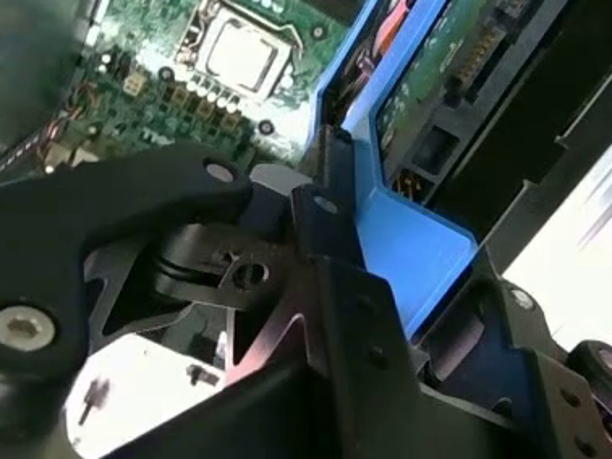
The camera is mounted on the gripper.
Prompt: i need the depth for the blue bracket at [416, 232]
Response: Roughly 127 mm.

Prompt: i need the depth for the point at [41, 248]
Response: Roughly 79 mm.

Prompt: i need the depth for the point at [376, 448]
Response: Roughly 68 mm.

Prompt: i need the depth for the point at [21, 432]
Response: Roughly 69 mm.

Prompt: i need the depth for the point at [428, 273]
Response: Roughly 130 mm.

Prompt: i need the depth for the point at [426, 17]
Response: Roughly 153 mm.

